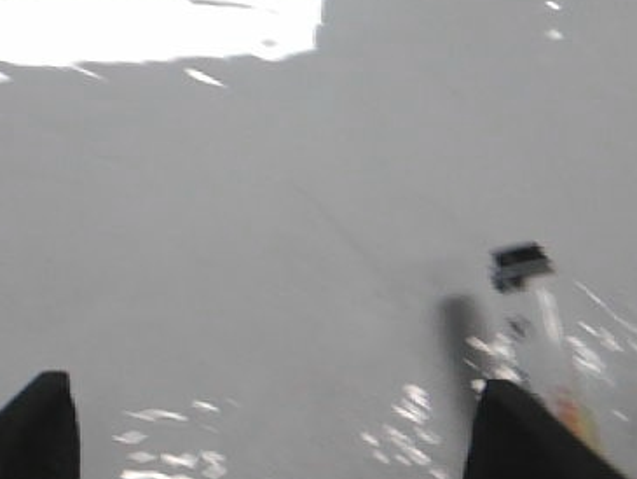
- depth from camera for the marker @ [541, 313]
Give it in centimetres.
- 26.8 centimetres
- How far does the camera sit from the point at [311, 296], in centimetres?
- 23.0 centimetres
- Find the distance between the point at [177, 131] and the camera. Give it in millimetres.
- 221 millimetres
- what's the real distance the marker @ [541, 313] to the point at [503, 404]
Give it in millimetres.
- 169 millimetres
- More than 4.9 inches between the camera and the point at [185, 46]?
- Yes
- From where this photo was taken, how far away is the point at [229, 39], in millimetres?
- 234 millimetres
